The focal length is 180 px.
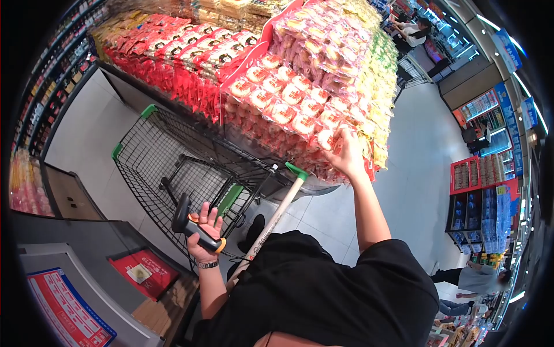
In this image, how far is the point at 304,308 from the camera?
21.6 centimetres

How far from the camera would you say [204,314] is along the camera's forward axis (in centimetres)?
35.9

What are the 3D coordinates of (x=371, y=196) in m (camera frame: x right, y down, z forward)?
(0.221, 0.042, 0.388)

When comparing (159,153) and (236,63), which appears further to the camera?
(159,153)

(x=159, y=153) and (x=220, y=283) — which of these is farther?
(x=159, y=153)

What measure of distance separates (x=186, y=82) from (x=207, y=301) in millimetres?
664

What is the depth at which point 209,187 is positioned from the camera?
1005 millimetres

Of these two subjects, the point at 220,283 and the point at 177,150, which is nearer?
the point at 220,283

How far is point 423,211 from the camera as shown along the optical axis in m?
1.984

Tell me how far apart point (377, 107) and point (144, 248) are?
5.497ft

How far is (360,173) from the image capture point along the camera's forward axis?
399 millimetres

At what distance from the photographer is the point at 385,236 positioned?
39.0 centimetres

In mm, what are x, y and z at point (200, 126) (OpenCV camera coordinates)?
(-400, -269, 802)

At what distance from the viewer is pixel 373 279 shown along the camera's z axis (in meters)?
0.210

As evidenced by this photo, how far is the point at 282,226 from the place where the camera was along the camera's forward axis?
144.6 centimetres

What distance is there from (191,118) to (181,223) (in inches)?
23.03

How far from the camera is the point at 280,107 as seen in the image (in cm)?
44.9

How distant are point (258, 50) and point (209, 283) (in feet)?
2.293

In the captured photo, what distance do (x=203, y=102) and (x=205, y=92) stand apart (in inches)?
1.94

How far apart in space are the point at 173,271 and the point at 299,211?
1128mm

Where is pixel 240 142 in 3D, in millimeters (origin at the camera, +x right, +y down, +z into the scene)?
(-167, -158, 736)
